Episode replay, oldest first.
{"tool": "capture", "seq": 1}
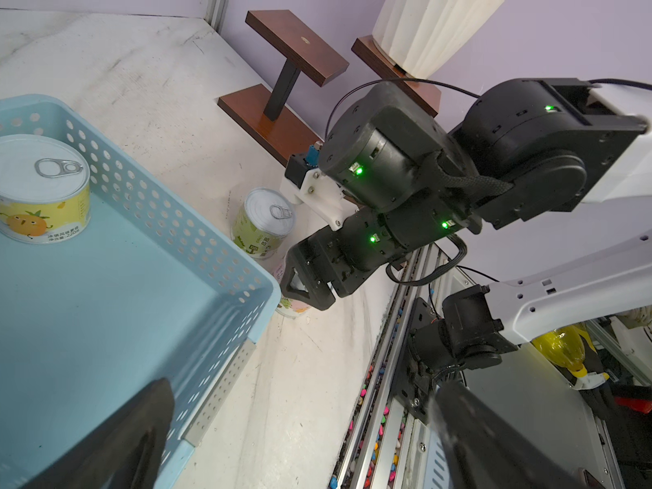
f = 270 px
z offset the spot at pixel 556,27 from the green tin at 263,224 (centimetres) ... 11.3
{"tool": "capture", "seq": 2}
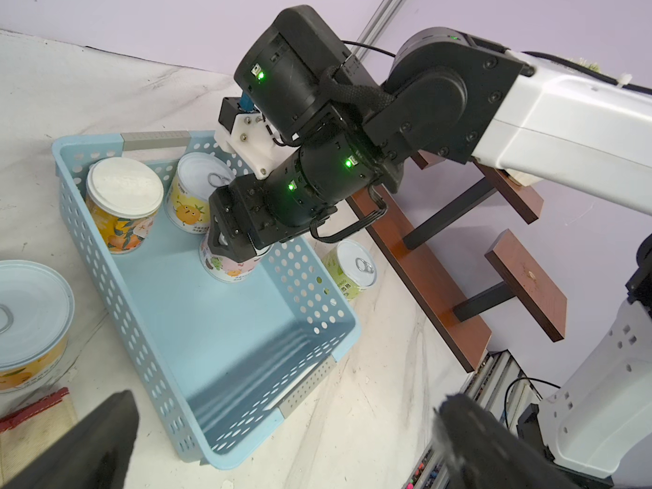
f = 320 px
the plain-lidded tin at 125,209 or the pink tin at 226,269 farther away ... pink tin
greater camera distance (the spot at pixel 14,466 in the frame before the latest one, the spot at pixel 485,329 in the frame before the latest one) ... spot at pixel 485,329 in the frame before the latest one
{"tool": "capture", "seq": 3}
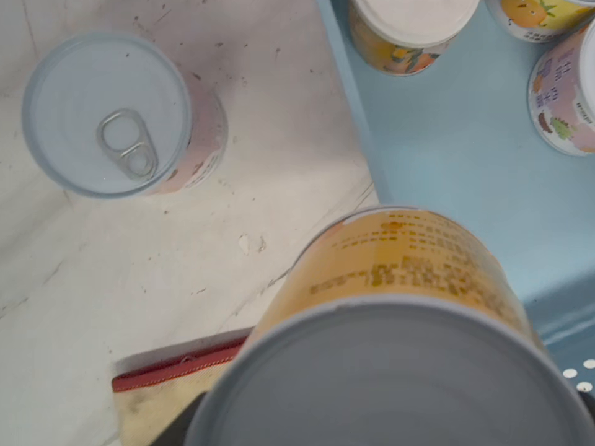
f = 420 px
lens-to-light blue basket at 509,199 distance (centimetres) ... 25.3
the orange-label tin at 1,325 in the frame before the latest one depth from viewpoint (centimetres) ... 19.3
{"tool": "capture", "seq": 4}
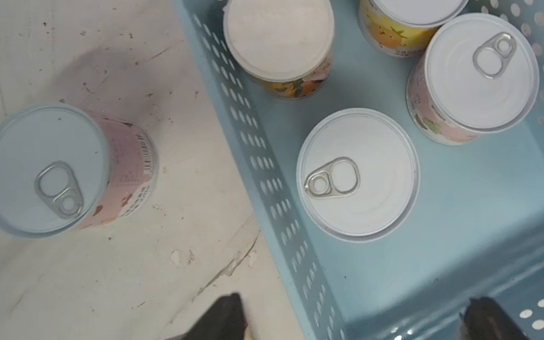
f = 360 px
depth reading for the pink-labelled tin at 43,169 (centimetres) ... 25.5
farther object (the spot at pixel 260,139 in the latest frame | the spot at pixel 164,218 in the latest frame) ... spot at pixel 164,218 in the latest frame
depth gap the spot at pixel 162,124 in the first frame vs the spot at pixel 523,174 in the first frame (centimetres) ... 23.5
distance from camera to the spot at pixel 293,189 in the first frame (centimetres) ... 30.0
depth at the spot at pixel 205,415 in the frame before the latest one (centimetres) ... 7.7
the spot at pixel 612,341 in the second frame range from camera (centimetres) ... 31.6
